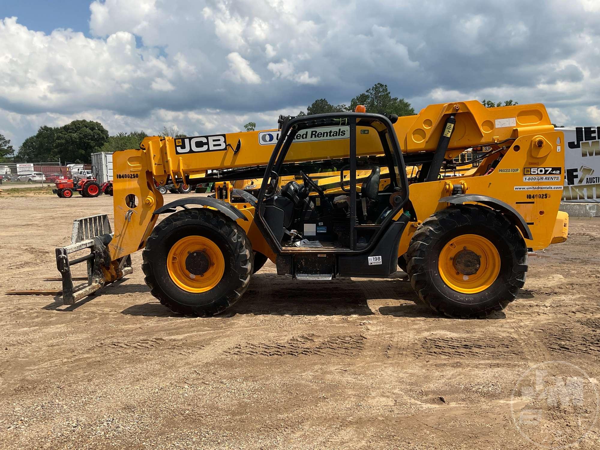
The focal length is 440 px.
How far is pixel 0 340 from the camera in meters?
4.56

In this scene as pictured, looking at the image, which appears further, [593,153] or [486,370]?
[593,153]

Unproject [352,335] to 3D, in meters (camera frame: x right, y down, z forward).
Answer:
(0.54, 1.14, 4.52)

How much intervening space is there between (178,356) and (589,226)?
1299cm

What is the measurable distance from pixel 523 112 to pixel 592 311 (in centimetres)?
252

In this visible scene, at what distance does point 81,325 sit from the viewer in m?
4.95

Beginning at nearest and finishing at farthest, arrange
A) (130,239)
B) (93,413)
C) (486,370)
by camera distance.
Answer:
1. (93,413)
2. (486,370)
3. (130,239)

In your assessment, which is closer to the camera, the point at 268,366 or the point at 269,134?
the point at 268,366

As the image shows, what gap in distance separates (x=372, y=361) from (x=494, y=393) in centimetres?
101

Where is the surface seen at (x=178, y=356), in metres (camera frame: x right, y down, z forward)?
(-1.13, 1.23, 4.08)

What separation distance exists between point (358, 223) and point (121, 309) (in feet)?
10.4

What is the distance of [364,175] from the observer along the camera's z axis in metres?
5.50

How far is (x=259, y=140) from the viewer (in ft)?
18.5

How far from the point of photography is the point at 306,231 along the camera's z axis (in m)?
5.55

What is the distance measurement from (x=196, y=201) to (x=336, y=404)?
2975 mm

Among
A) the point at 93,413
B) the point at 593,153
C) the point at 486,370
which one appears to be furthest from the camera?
the point at 593,153

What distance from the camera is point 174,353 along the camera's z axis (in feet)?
13.6

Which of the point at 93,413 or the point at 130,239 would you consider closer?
the point at 93,413

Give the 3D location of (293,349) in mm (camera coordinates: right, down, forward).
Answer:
(-59, 1195, 4184)

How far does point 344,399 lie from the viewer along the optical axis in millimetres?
3275

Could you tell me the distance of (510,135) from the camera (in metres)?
5.31

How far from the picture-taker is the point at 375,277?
204 inches

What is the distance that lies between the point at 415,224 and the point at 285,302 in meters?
1.96
